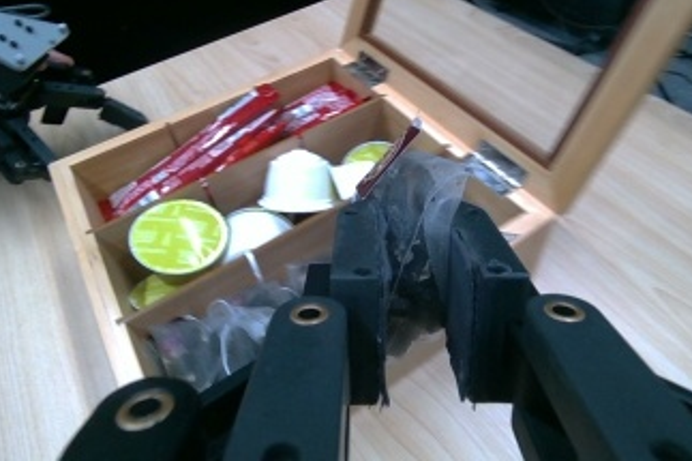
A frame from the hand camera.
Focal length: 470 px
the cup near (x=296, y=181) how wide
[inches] About 1.8 in
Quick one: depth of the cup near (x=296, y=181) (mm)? About 288 mm
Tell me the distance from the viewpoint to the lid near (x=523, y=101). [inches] About 10.8 in
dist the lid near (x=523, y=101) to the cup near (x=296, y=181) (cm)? About 14.4 cm
